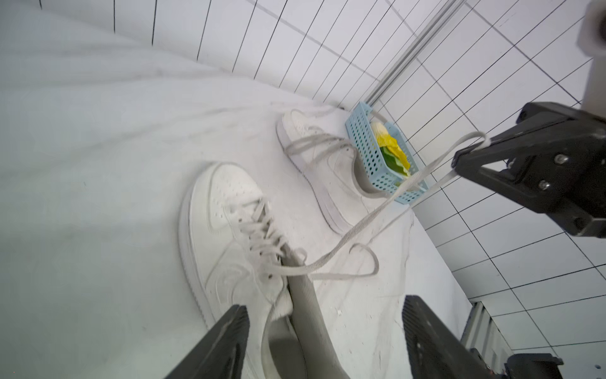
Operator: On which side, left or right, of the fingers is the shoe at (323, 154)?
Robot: right
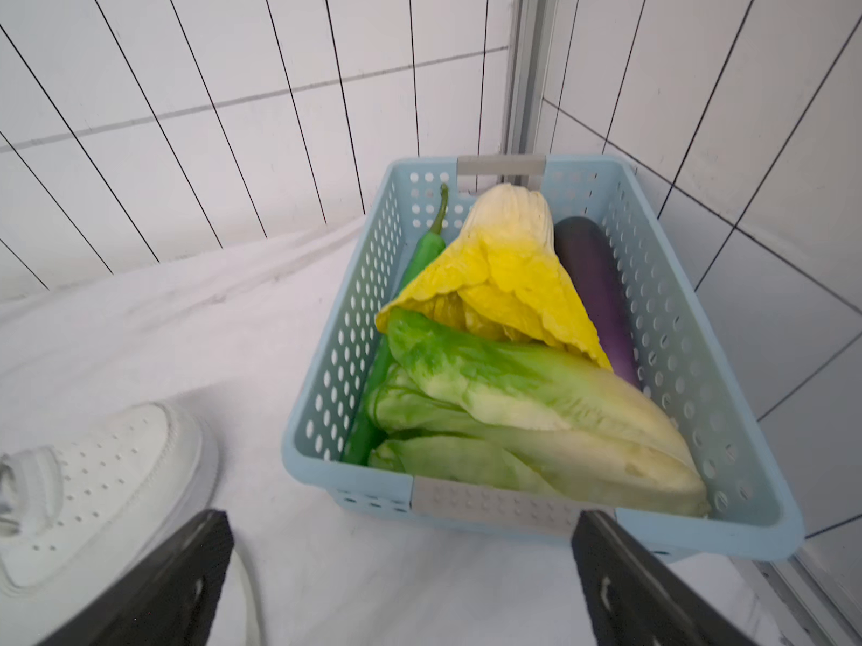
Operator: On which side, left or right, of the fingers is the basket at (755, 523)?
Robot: right
